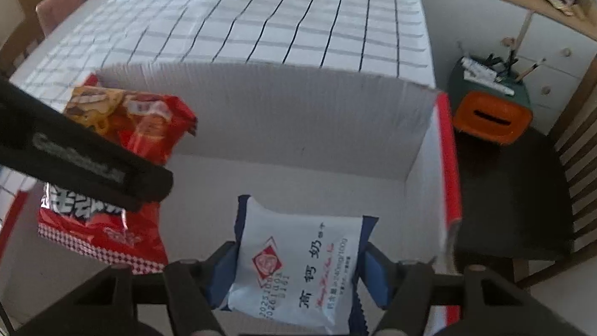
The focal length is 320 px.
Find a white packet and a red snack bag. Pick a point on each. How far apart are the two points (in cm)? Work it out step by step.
White packet: at (296, 263), depth: about 13.3 cm
Red snack bag: at (148, 123), depth: about 15.2 cm
Offset across the image: about 10.3 cm
Depth offset = 15.2 - 13.3 = 1.9 cm
Distance = sqrt(offset across the image^2 + depth offset^2) = sqrt(10.3^2 + 1.9^2) = 10.5 cm
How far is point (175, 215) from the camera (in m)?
0.266
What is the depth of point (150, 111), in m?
0.154
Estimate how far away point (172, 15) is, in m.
0.433
